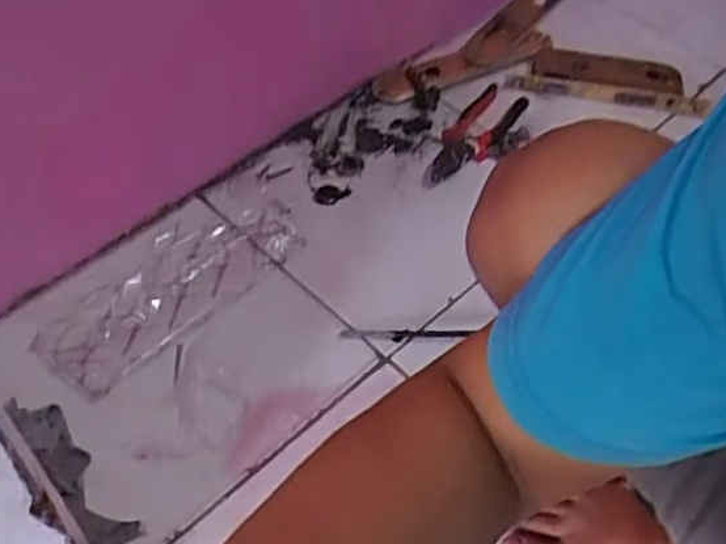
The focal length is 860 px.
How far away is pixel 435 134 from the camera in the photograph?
0.988m

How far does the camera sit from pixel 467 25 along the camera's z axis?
1.206 m

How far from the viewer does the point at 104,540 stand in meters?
0.680

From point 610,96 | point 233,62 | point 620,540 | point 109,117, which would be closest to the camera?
point 620,540

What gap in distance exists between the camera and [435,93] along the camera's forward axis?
102.0cm

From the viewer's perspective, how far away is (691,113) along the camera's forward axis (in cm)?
104.3

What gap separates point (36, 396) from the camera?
752mm

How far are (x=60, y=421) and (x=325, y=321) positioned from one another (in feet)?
0.847

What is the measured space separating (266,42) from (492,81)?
0.327 m

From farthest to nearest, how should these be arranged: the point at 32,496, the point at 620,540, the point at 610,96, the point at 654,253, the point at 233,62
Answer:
the point at 610,96, the point at 233,62, the point at 620,540, the point at 32,496, the point at 654,253

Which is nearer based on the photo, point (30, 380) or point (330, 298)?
point (30, 380)

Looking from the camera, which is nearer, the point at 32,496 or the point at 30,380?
the point at 32,496

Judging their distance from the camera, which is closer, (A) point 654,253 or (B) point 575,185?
(A) point 654,253

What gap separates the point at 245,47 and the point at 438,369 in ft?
1.643

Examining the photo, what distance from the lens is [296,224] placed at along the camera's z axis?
88.4cm

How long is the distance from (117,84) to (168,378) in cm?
26.0

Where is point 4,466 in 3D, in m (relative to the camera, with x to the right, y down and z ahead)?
(-0.162, 0.087, 0.378)

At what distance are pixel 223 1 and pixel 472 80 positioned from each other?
420mm

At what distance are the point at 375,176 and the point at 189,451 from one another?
37.2cm

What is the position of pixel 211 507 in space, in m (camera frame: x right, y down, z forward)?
(-0.128, 0.200, 0.713)

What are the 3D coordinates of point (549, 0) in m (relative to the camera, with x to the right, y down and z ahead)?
(0.242, -0.351, 1.145)

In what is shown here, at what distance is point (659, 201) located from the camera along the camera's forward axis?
1.092 feet

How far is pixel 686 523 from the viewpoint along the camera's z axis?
45.1 centimetres
